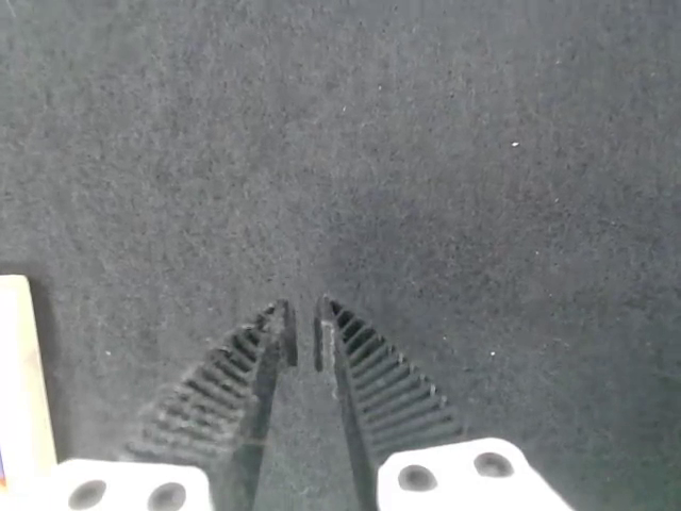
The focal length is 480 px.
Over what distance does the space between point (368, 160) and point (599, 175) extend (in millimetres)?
66

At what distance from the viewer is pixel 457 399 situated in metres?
0.15

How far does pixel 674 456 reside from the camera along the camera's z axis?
0.15 m

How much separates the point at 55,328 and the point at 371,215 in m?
0.10

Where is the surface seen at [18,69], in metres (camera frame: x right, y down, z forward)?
(-0.090, -0.051, 0.137)

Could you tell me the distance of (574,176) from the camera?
0.455 ft

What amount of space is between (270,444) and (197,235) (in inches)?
2.65

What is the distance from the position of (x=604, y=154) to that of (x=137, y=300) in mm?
142

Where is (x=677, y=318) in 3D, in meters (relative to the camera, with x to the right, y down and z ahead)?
(0.101, 0.021, 0.142)

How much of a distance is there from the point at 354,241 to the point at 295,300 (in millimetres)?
25

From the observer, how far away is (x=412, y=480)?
7.7 centimetres

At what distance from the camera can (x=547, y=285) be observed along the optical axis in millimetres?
142

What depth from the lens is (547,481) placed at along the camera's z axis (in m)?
0.15

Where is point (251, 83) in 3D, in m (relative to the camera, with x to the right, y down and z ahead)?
(-0.023, -0.047, 0.137)

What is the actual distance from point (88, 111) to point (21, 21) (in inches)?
1.21

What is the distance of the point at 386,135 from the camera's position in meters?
0.14

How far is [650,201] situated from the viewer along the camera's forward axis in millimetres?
139

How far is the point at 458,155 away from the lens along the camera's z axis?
13.9 centimetres
